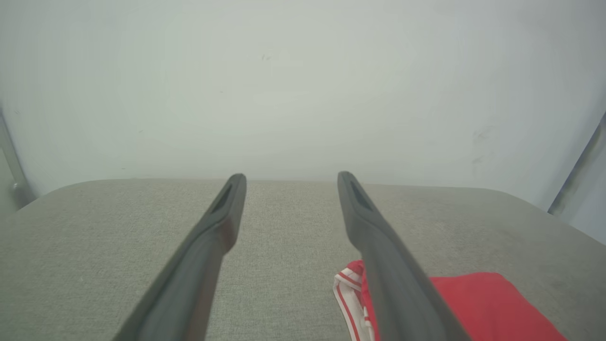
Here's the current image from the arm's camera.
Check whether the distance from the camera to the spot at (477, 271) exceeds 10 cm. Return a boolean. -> true
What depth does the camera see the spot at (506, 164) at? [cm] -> Approximately 85.3 cm.
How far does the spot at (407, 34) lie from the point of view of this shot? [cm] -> Maybe 60.9 cm.
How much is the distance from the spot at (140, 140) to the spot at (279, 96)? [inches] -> I'd say 15.5 in.
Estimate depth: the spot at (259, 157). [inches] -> Close to 26.8 in.
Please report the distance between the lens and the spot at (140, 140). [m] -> 0.617 m.
